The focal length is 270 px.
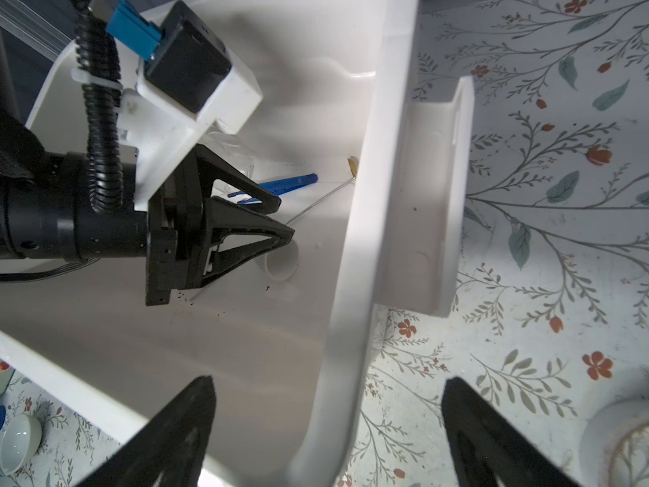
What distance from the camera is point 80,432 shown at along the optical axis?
14.56 inches

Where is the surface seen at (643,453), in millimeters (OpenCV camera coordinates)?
(198, 121, 169)

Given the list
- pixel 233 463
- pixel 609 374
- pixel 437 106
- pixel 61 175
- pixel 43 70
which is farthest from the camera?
pixel 43 70

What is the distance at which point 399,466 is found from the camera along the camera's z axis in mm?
219

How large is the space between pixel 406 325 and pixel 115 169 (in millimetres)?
230

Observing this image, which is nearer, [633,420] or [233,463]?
[233,463]

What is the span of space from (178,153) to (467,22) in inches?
12.72

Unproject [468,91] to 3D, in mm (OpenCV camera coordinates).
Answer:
(60, -59, 110)

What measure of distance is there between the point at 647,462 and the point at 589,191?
6.67 inches

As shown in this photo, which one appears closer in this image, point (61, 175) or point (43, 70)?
point (61, 175)

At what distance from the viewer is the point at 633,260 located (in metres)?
0.19

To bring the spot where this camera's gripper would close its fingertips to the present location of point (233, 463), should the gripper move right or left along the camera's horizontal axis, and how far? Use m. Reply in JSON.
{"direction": "left", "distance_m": 0.031}

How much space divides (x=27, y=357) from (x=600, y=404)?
35.2 centimetres

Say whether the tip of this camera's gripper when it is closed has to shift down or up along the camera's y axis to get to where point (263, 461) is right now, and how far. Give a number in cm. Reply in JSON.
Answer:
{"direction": "down", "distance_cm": 2.2}

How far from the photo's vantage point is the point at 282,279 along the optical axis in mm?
301

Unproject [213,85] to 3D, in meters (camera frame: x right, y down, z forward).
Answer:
(-0.052, -0.070, 0.128)

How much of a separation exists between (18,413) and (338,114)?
580 mm

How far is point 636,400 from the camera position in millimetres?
175

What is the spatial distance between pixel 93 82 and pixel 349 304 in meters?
0.14

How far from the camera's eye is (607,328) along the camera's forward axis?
7.39 inches

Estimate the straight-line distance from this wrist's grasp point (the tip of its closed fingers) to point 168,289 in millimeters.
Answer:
131

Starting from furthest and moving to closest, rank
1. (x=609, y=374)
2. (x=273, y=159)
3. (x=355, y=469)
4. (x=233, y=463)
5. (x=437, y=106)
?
(x=273, y=159)
(x=355, y=469)
(x=609, y=374)
(x=437, y=106)
(x=233, y=463)

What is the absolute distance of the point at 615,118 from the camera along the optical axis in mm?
213

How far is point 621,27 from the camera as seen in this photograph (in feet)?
0.74

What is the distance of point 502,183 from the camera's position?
23.6 cm

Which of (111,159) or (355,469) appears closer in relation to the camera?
(111,159)

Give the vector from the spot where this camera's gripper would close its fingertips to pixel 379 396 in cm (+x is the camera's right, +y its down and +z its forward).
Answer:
(4.6, 7.4, 14.1)
